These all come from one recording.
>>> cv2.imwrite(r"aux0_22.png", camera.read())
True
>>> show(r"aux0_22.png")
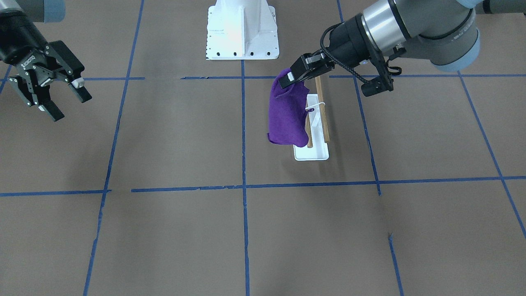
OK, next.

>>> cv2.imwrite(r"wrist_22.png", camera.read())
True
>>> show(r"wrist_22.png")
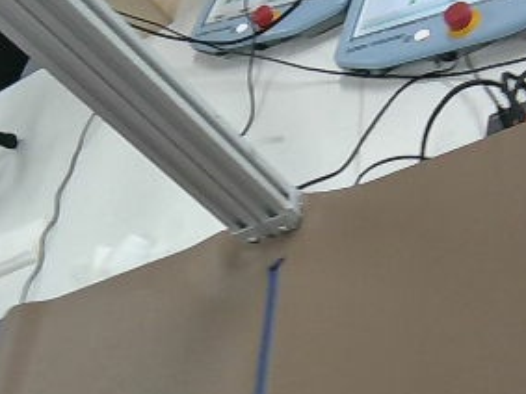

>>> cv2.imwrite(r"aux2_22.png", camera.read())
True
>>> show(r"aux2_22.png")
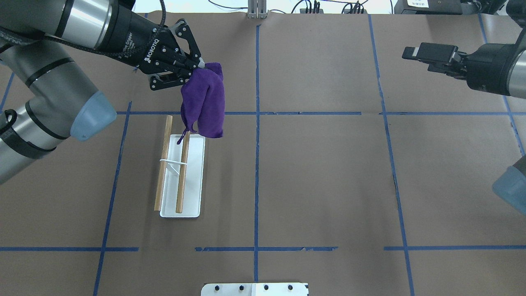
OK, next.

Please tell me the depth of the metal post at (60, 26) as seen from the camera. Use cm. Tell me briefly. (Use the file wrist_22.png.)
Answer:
Roughly 59.4 centimeters from the viewpoint.
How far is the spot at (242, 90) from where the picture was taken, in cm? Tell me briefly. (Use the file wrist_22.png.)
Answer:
It's 114.6 centimeters away.
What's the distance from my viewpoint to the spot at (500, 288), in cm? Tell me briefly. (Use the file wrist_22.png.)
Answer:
58.5 centimeters or so.
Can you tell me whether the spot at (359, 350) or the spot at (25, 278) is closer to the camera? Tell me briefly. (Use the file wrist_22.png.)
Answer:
the spot at (359, 350)
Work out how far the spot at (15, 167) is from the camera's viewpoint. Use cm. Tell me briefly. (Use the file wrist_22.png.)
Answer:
That's 145.1 centimeters.
